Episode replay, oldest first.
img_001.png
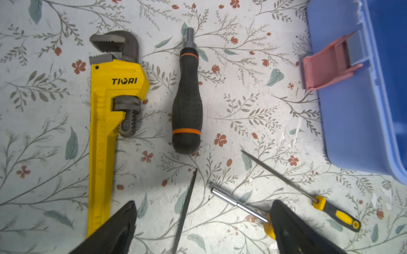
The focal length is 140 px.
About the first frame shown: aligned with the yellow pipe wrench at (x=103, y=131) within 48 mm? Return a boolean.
False
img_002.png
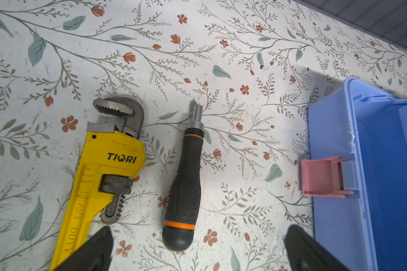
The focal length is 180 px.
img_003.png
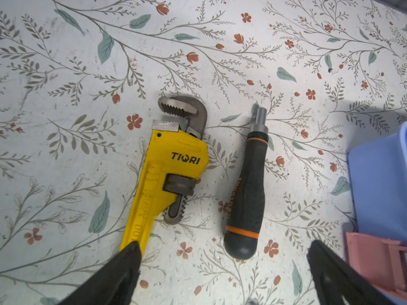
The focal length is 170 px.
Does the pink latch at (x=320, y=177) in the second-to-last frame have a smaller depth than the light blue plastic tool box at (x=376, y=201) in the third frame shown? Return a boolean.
False
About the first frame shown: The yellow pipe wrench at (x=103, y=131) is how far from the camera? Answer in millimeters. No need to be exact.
About 153 mm
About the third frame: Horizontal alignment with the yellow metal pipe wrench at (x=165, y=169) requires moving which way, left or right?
Left
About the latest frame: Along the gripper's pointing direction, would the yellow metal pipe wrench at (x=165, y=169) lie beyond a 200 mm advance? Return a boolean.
False
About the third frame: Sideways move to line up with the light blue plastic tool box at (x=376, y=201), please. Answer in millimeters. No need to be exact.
Right 173 mm
